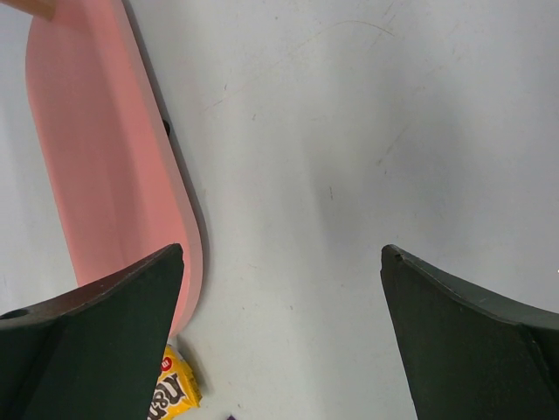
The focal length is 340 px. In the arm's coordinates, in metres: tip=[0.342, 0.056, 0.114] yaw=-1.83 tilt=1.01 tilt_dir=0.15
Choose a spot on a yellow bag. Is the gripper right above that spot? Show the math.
Yellow bag: pixel (177, 394)
Going straight down, the gripper lands at: (357, 237)
Offset right in the image: about -0.163 m
Offset up in the image: about -0.147 m
Image right, in the arm's axes = (cos(yaw), sin(yaw)) = (cos(-1.83), sin(-1.83)) = (-0.256, -0.967)
Image up, in the arm's axes = (-sin(yaw), cos(yaw)) = (0.967, -0.256)
Move = offset right * image right + offset up * image up = -0.163 * (-0.256, -0.967) + (-0.147) * (0.967, -0.256) = (-0.100, 0.195) m
Target = tip + move = (0.342, 0.056) + (-0.100, 0.195) = (0.242, 0.251) m
Length of the move = sqrt((-0.100)^2 + 0.195^2) = 0.219 m
Lined up (within 0.02 m)? 0.219 >= 0.02, so no
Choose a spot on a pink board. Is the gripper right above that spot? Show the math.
Pink board: pixel (120, 197)
Going straight down, the gripper lands at: (357, 237)
Offset right in the image: about -0.216 m
Offset up in the image: about 0.032 m
Image right, in the arm's axes = (cos(yaw), sin(yaw)) = (cos(-1.83), sin(-1.83)) = (-0.256, -0.967)
Image up, in the arm's axes = (-sin(yaw), cos(yaw)) = (0.967, -0.256)
Move = offset right * image right + offset up * image up = -0.216 * (-0.256, -0.967) + 0.032 * (0.967, -0.256) = (0.086, 0.201) m
Target = tip + move = (0.342, 0.056) + (0.086, 0.201) = (0.428, 0.257) m
Length of the move = sqrt(0.086^2 + 0.201^2) = 0.219 m
Lined up (within 0.02 m)? 0.219 >= 0.02, so no
